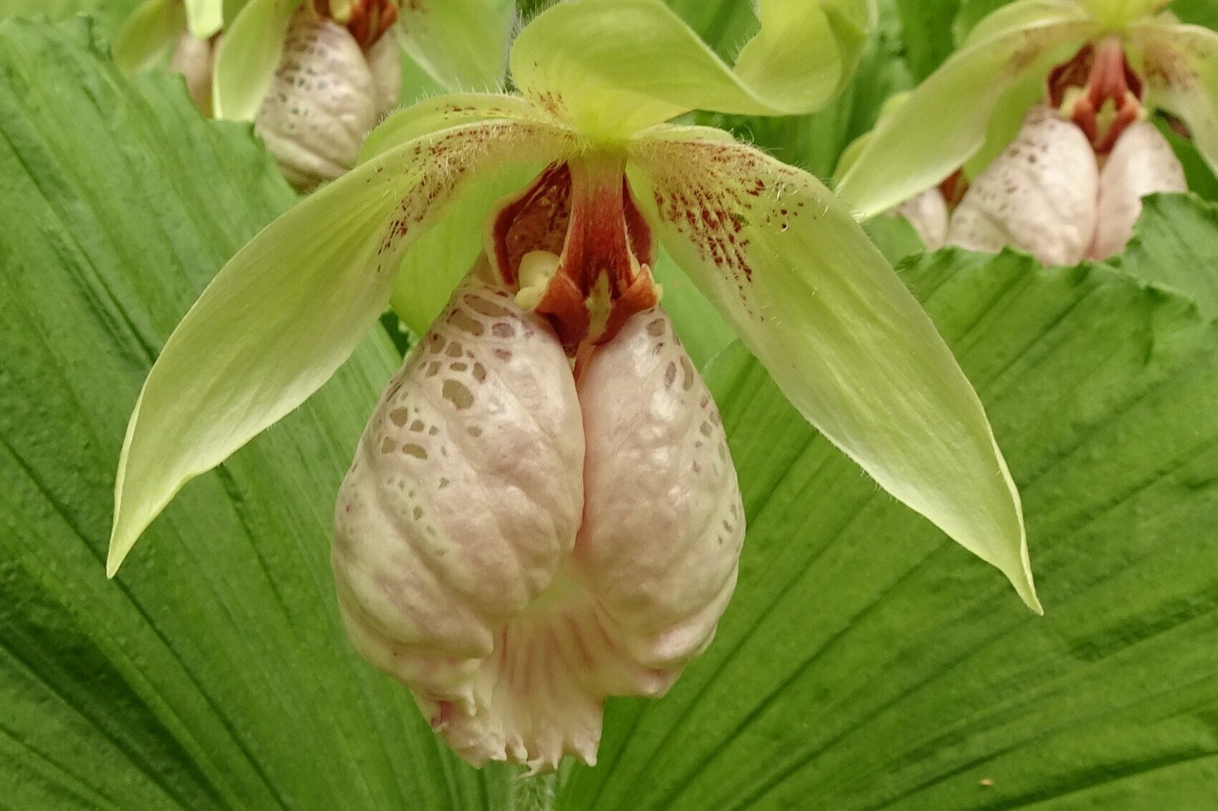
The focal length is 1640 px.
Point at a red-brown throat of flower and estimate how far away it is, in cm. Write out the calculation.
Location: (578, 250)
Endpoints: (558, 163), (597, 343)
Span in the image = sqrt((597 - 558)^2 + (343 - 163)^2) = 184 px
True span: about 2.0 cm
Depth = focal length * true span / span in the image = 1640 * 2.0 / 184 = 17.8 cm
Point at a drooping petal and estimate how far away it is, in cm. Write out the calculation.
Location: (834, 334)
Endpoints: (666, 140), (1036, 605)
Span in the image = sqrt((1036 - 666)^2 + (605 - 140)^2) = 594 px
True span: about 6.3 cm
Depth = focal length * true span / span in the image = 1640 * 6.3 / 594 = 17.4 cm
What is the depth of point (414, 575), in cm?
15.8
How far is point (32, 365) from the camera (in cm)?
18.9
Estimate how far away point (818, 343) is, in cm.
17.5
